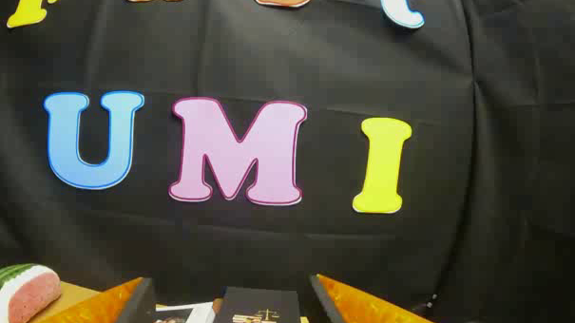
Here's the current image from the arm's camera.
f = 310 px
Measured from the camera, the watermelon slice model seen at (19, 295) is 40.8cm away.
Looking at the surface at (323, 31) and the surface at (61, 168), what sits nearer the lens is the surface at (61, 168).
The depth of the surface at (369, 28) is 87.7cm.
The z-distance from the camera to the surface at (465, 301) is 83.6cm.
